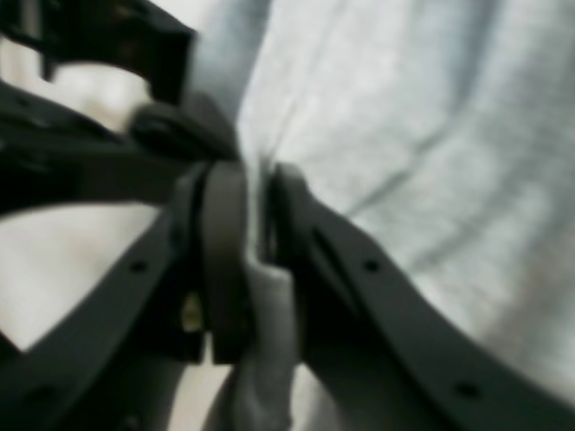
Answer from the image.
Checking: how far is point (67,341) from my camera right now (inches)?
2.5 in.
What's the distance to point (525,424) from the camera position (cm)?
5.3 cm.
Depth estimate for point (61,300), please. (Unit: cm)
25.2 cm.
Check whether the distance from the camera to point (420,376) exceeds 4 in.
Nope.
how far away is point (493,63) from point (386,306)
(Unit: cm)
11.9 cm.
